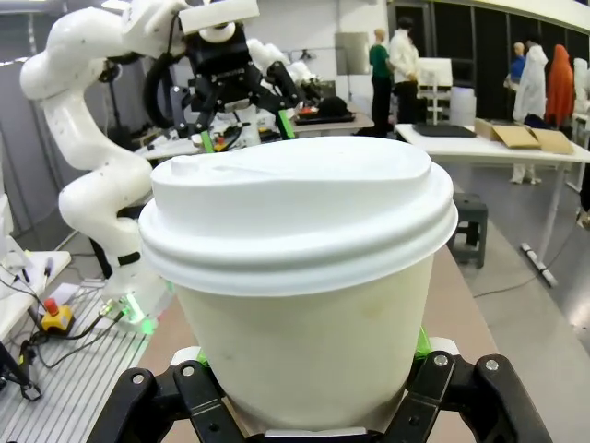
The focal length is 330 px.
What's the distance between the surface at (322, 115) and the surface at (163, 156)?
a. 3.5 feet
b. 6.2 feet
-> a
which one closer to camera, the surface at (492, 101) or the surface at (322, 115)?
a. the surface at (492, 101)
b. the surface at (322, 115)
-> b
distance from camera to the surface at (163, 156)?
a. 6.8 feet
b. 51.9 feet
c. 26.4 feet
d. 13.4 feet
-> a
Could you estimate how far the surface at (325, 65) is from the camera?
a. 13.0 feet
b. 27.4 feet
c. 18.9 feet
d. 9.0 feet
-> c
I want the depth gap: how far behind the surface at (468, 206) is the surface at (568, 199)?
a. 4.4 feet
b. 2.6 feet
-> b
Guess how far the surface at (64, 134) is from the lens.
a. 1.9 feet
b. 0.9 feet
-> a
